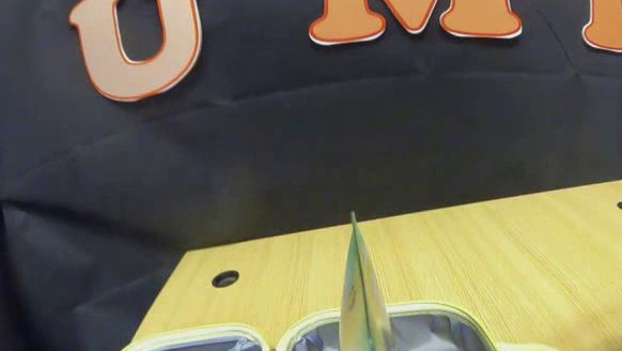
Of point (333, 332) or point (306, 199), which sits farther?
point (306, 199)

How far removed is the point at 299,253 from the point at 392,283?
0.21 m

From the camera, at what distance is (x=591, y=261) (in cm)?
40.2

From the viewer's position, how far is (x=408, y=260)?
1.771 ft

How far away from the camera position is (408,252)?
0.56 m

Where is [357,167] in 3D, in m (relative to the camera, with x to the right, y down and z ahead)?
(0.086, -0.018, 0.639)

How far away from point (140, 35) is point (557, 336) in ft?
2.71

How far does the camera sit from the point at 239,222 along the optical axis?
70.4 centimetres

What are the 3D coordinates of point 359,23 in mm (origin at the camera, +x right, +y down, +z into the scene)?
(65, -286, 506)

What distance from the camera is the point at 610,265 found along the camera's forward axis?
376 millimetres

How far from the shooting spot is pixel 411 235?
2.019ft

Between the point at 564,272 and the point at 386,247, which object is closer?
the point at 564,272

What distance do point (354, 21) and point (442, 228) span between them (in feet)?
1.51

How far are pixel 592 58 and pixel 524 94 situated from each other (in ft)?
0.68

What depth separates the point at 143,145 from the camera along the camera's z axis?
2.044 feet

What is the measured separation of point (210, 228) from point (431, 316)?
0.53m

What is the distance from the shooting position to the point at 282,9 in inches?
19.74

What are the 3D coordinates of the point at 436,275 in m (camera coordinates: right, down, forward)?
(0.194, 0.174, 0.483)

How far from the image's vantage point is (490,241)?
1.758ft

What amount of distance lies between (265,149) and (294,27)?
251 mm

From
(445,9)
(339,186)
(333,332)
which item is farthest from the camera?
(339,186)

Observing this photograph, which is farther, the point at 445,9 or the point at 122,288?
the point at 122,288

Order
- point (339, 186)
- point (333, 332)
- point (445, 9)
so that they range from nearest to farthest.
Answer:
point (333, 332)
point (445, 9)
point (339, 186)
